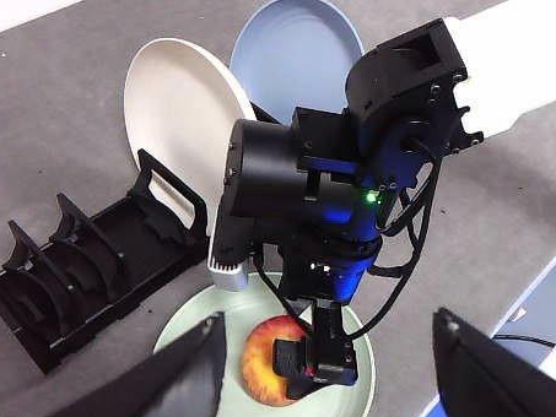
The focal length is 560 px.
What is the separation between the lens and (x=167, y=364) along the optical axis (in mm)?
103

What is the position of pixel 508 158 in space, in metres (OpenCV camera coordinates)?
(0.300, -0.065, 0.704)

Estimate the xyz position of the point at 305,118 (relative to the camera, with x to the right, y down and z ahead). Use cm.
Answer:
(1.6, -5.5, 33.7)

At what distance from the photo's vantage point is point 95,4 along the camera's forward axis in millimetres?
908

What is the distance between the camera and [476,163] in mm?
699

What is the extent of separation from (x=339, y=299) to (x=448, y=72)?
0.660ft

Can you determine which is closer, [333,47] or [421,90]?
[421,90]

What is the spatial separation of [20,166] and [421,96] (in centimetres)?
54.8

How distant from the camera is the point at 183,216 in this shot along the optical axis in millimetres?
611

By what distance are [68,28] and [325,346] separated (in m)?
0.675

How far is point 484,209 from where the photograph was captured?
651 millimetres

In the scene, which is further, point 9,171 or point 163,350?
point 9,171

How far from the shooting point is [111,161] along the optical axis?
2.289 feet

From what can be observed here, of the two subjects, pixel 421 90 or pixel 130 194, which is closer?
pixel 421 90

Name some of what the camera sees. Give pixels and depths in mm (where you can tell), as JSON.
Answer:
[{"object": "black plate rack", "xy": [64, 276]}, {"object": "apple", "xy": [263, 364], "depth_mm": 466}]

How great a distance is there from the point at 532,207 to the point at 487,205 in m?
0.055

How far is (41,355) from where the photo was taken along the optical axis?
512mm

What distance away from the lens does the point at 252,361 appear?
47.0cm
